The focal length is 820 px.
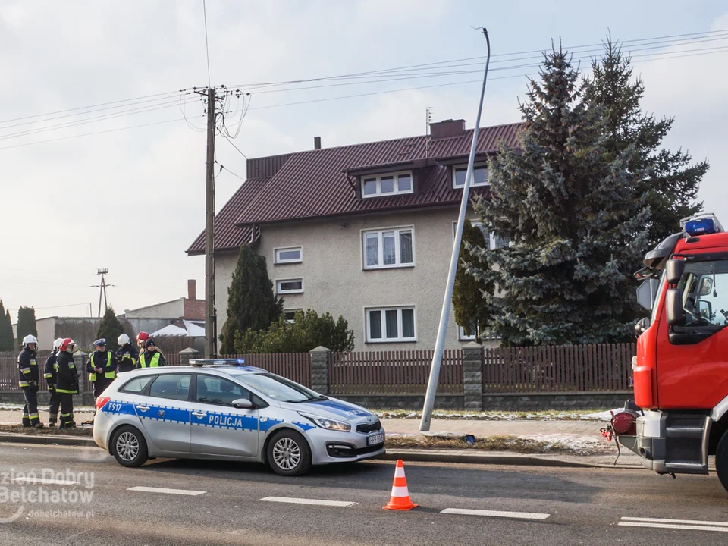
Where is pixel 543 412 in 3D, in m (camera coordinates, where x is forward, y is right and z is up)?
(17.48, 3.80, -2.95)

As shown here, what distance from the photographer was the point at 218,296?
1314 inches

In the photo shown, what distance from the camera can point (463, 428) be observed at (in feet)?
49.9

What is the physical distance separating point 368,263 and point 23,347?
14931 millimetres

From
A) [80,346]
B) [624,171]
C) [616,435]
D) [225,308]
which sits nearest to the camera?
[616,435]

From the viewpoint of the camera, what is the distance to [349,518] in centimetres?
807

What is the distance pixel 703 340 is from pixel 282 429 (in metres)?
5.30

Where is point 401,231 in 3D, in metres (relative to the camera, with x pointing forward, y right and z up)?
(29.26, 1.33, 1.47)

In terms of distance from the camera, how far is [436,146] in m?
32.5

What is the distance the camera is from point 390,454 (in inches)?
495

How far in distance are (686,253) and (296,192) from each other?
25312 mm

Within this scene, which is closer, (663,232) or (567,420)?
(567,420)

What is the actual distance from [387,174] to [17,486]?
70.7 feet

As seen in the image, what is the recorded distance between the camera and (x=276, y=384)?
11.9 m

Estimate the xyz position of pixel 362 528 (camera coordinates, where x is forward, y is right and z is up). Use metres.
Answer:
(7.63, -0.01, -2.36)

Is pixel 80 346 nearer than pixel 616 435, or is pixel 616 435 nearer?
pixel 616 435

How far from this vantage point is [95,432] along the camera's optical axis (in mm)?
12196

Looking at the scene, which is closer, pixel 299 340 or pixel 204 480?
pixel 204 480

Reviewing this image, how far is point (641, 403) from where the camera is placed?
8.81 m

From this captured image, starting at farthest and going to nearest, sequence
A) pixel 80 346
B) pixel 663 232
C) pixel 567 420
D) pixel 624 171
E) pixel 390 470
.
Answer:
1. pixel 80 346
2. pixel 663 232
3. pixel 624 171
4. pixel 567 420
5. pixel 390 470

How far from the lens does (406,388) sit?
19129 millimetres

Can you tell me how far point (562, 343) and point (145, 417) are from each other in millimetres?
10951

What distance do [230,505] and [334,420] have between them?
7.35 feet
